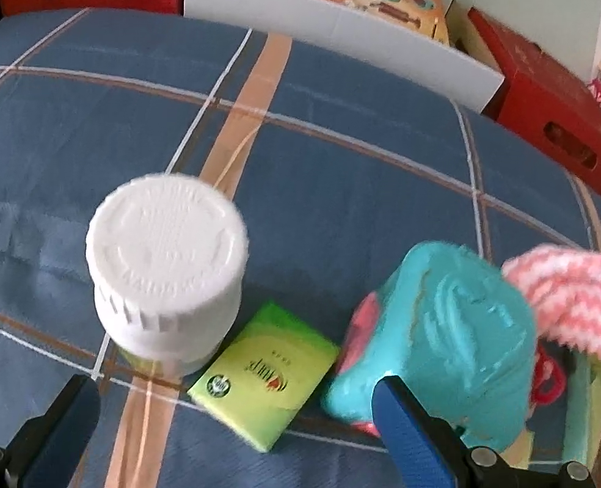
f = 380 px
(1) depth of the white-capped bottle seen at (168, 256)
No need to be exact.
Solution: 10 cm.
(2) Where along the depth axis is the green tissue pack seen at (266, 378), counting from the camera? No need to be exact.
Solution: 16 cm.
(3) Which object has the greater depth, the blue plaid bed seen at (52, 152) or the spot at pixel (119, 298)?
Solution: The blue plaid bed seen at (52, 152).
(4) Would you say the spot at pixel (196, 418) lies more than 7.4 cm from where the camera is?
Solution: Yes.
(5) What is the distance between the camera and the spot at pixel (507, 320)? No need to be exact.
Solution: 14 cm.
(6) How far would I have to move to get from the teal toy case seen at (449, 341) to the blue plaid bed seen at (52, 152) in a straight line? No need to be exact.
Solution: 26 cm.
